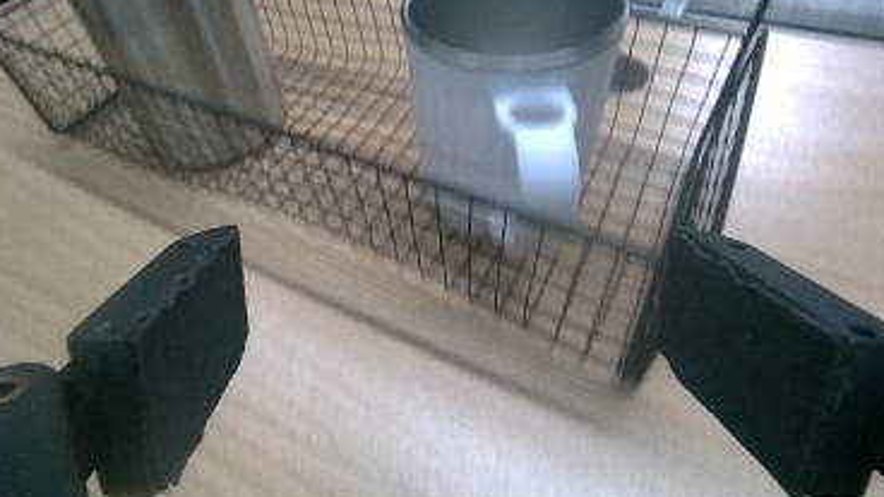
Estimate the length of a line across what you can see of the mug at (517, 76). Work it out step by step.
True span ≈ 7.7 cm
Endpoints: (407, 48), (603, 98)
Span in pixels = √((603 - 407)² + (98 - 48)²) = 202 px
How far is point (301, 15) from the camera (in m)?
0.42
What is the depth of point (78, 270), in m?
0.27
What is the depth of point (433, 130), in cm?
21.2
